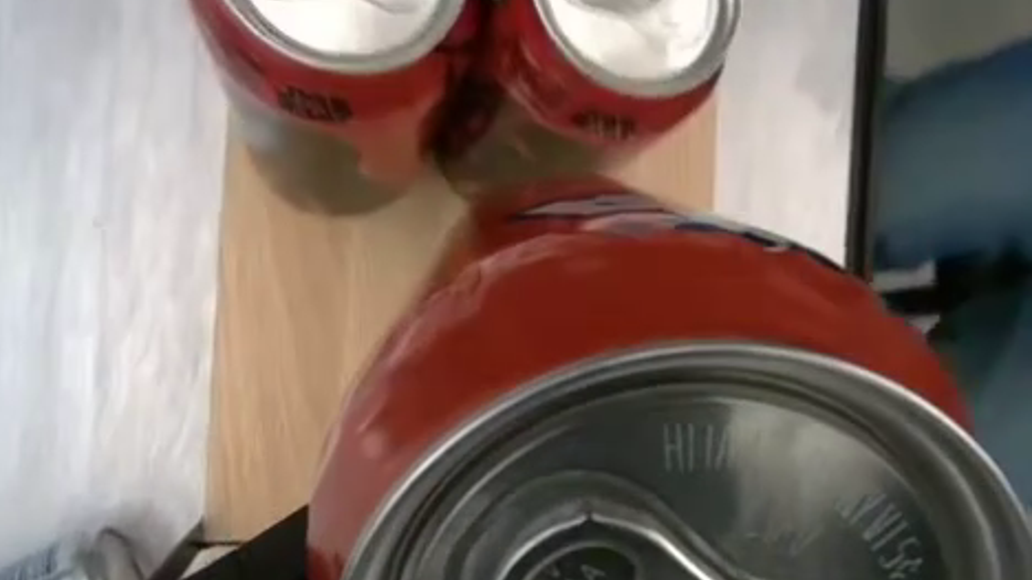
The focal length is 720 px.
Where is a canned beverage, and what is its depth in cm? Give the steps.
Pixel: (649, 406)
Endpoints: (325, 468), (997, 468)
Span in pixels = 997 − 325 = 672 px
True span ≈ 6.1 cm
Depth = focal length × true span / span in pixels = 720 × 6.1 / 672 = 6.5 cm
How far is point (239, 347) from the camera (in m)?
0.26
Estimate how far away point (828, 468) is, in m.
0.06
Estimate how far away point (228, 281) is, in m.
0.26
